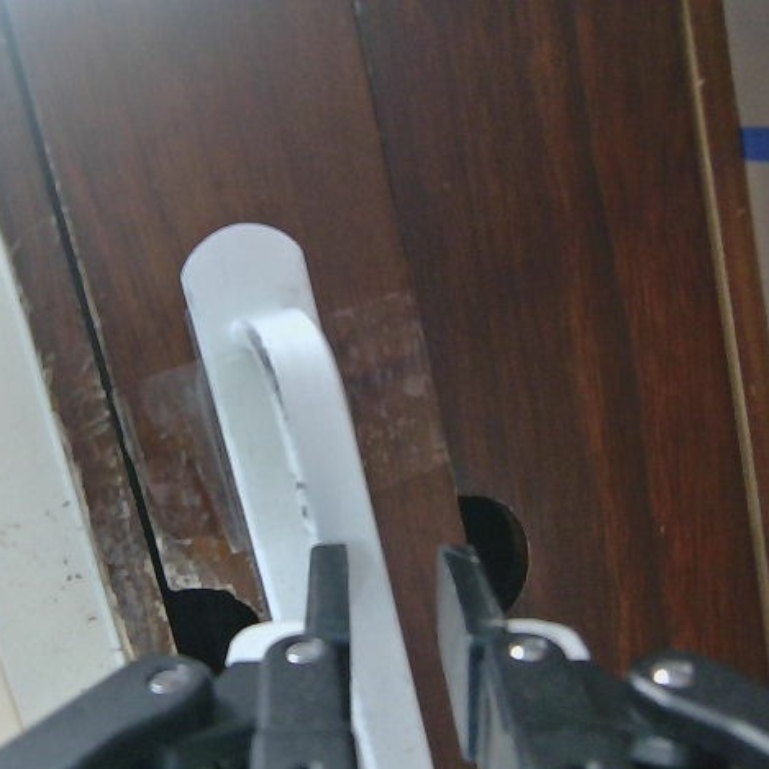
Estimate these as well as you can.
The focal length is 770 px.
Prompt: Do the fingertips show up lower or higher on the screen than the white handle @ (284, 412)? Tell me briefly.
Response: The fingertips are lower in the picture.

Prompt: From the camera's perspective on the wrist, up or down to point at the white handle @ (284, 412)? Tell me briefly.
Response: Shift up, then it points at the white handle @ (284, 412).

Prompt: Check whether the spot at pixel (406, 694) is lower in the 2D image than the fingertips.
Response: Yes.

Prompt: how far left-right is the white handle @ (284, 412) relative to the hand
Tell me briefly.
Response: Should be 2.3cm to the left.

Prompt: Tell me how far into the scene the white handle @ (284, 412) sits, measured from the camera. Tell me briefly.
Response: Roughly 15.9cm from the viewpoint.

